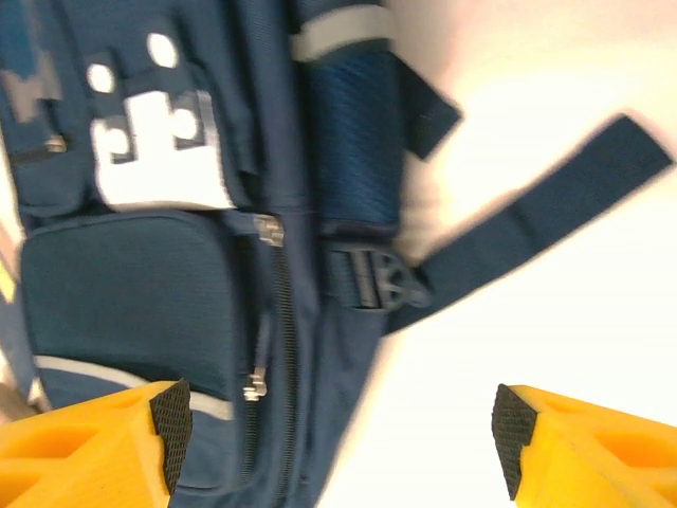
To guard the dark plastic buckle at [376, 279] against a sideways collision with the dark webbing strap at [529, 228], on which side of the dark plastic buckle at [376, 279] should a bumper go, right or left?
Answer: right
If you stood in front of the camera facing into its lens, which hand would be on the side of the dark webbing strap at [529, 228]: right or left?
Answer: left
